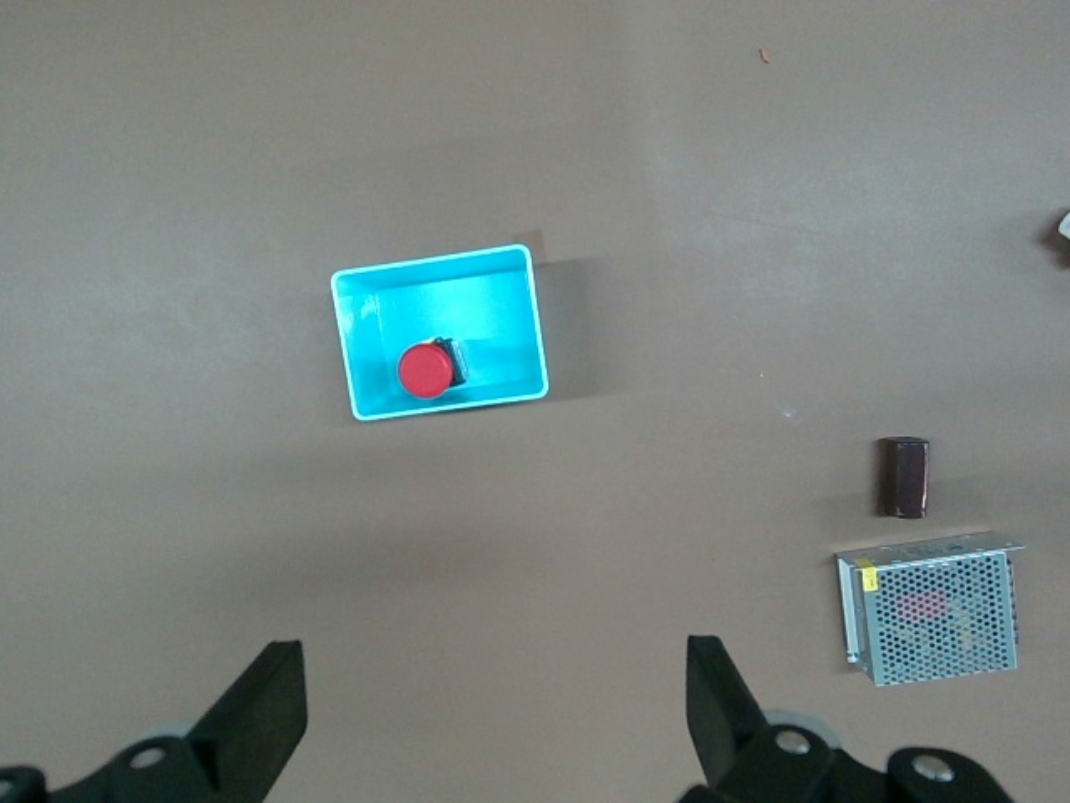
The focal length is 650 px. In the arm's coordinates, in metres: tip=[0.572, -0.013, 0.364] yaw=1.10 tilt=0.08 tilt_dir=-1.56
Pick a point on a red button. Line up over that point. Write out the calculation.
Red button: pixel (425, 368)
Spot straight below the gripper: (560, 427)
Offset right in the picture ~ -0.088 m
Offset up in the picture ~ 0.055 m
Picture right, in the arm's axes = (cos(yaw), sin(yaw)) = (cos(1.10), sin(1.10)) = (0.454, 0.891)
Picture up, in the arm's axes = (-sin(yaw), cos(yaw)) = (-0.891, 0.454)
Move = offset right * picture right + offset up * picture up = -0.088 * (0.454, 0.891) + 0.055 * (-0.891, 0.454) = (-0.089, -0.053) m
New position = tip + move = (0.572, -0.013) + (-0.089, -0.053) = (0.483, -0.066) m
Distance to move = sqrt((-0.089)**2 + (-0.053)**2) = 0.104 m
Lined up before the move (within 0.02 m)? 0.104 >= 0.02, so no
